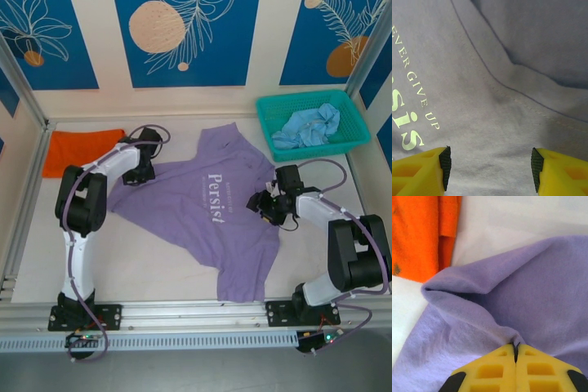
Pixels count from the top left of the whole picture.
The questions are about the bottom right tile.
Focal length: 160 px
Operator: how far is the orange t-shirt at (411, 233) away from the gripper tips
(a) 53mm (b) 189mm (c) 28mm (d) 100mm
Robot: (d)
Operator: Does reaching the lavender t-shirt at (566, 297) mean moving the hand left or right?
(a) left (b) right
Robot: (b)
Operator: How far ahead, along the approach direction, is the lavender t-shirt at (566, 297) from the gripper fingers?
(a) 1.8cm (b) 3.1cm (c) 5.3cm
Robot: (a)
